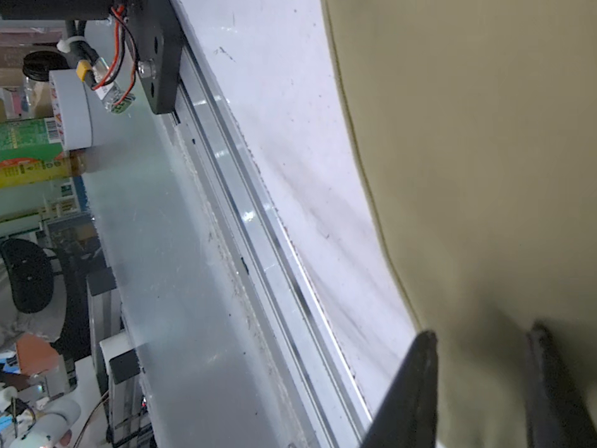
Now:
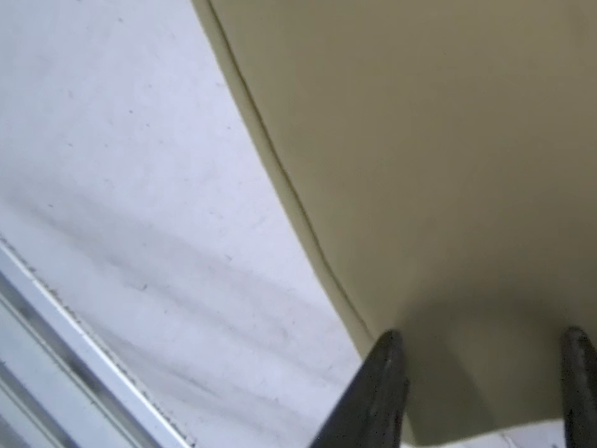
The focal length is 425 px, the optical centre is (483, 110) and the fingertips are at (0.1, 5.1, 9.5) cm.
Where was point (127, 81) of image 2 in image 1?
[316, 71]
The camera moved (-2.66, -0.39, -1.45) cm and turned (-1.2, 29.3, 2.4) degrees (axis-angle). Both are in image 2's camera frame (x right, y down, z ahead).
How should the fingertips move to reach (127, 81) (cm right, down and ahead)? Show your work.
Same point in image 1: (316, 71)
Lens distortion: small
With the camera's turn undone = (316, 71) rotated by (1.2, -29.3, -2.4) degrees = (-41, 58)
Disparity in x = -41 - 127 = -168 px
Pixels from centre = -41 - 483 = -524 px
Depth = (focal length * move right - pixels from centre * move ahead) / disparity = (425 * (-2.66) - (-524) * (-1.45)) / (-168) = (-1130.5 - 759.8) / (-168) = -1890.3 / (-168) = 11.3 cm
Right of the camera = (x - centre x) * depth / focal length = (127 - 483) * 11.3 / 425 = -9.5 cm
Down from the camera = (y - centre y) * depth / focal length = (81 - 110) * 11.3 / 425 = -0.8 cm
From the fingertips = (right, down, depth) - fingertips = (-9.5, -0.8, 11.3) - (0.1, 5.1, 9.5) = (-9.6, -5.9, 1.8) cm
Between the fingers? no
